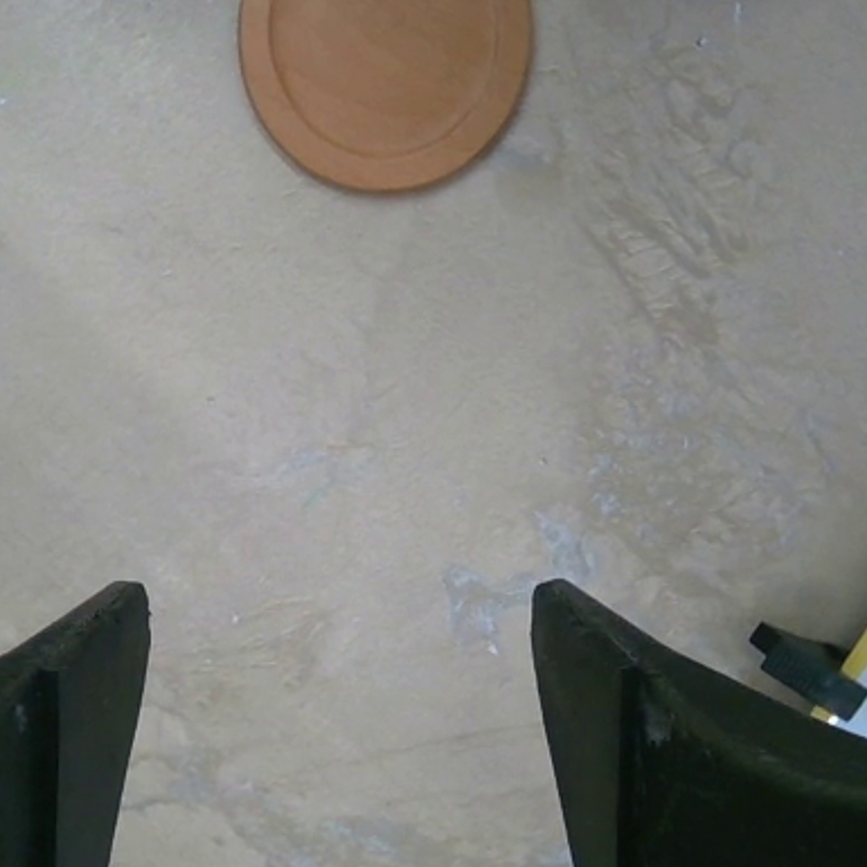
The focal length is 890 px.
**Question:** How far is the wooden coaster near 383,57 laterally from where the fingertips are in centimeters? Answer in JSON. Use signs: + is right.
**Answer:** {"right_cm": 1.3}

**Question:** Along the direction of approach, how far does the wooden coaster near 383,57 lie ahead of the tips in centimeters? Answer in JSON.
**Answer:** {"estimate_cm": 19.5}

